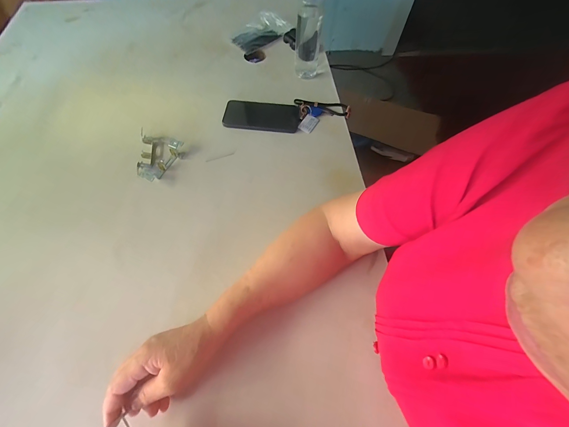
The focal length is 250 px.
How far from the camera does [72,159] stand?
0.52m

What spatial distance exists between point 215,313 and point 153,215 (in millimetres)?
232

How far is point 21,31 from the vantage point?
711 mm

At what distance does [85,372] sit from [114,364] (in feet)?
0.13

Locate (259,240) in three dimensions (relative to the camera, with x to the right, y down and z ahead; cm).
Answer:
(-4.7, 5.0, 46.4)

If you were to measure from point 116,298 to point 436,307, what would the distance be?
446mm

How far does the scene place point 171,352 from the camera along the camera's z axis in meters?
0.29

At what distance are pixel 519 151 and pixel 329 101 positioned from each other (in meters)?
0.48

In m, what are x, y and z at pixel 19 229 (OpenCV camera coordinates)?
(-0.463, 0.028, 0.438)

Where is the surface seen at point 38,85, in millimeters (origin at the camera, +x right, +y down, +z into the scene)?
(-596, -310, 607)

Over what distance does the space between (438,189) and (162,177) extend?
1.542ft

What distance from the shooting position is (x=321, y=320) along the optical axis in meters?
0.37

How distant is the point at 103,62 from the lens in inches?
25.44

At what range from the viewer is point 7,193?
47.5 cm

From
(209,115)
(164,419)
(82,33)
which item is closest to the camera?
(164,419)

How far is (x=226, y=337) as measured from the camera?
0.32 metres

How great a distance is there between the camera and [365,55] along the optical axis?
2.22 metres

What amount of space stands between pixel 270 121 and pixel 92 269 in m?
0.44

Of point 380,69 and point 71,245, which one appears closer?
point 71,245

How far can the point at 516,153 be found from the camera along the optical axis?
182mm

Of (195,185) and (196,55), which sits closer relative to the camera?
(195,185)

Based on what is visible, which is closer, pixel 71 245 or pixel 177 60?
pixel 71 245

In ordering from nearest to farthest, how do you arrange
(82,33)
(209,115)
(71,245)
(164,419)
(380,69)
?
(164,419) → (71,245) → (209,115) → (82,33) → (380,69)
